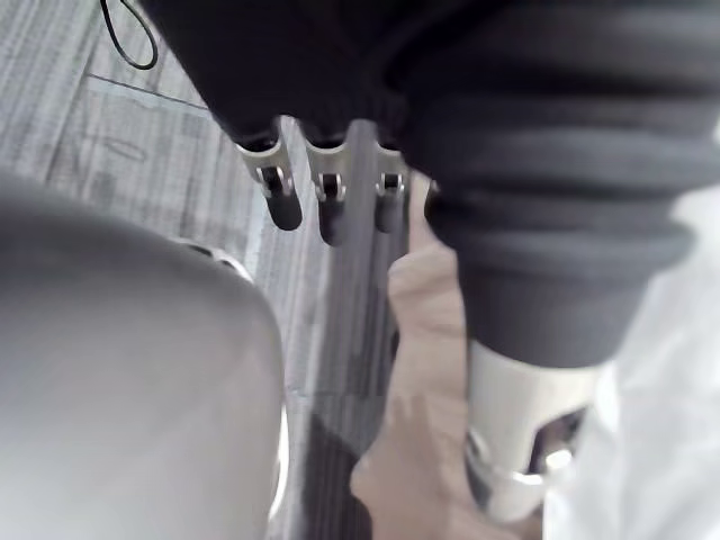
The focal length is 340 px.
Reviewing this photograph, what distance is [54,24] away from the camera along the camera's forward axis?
508mm

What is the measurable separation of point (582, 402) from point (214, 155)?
0.635 metres

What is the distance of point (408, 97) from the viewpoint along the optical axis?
0.060 m

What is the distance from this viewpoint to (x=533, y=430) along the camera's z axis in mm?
65

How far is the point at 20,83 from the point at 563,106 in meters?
0.727

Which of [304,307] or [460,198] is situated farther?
[304,307]

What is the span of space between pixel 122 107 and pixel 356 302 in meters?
0.477

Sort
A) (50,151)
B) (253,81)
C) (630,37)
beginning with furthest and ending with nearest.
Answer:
(50,151) > (253,81) > (630,37)

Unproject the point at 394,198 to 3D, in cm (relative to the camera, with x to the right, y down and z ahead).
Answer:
(1.2, -3.8, 15.6)

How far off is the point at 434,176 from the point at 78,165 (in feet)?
2.023

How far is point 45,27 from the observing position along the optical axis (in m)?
0.502

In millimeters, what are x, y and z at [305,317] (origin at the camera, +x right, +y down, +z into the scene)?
(-110, 64, 582)

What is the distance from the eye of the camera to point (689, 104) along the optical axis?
0.042m

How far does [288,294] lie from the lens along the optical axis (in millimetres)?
580

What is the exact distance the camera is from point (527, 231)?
52 millimetres

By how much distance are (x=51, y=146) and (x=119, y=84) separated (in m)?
0.139

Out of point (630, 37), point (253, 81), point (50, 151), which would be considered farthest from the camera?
point (50, 151)

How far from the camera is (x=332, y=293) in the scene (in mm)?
607

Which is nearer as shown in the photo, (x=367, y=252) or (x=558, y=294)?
(x=558, y=294)

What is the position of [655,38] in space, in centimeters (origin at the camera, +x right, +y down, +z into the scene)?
(3.2, -2.7, 3.7)

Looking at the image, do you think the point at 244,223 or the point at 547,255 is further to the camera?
the point at 244,223

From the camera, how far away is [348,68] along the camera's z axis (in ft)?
0.215

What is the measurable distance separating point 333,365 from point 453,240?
1.805 feet
